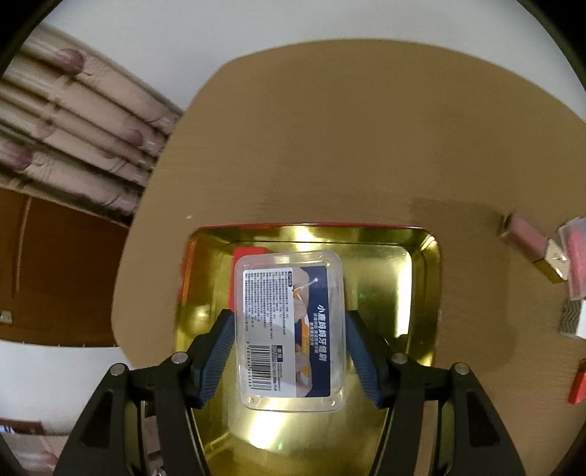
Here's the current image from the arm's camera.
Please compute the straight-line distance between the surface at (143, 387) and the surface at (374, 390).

74 mm

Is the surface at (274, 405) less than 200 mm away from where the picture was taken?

yes

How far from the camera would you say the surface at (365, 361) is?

71 mm

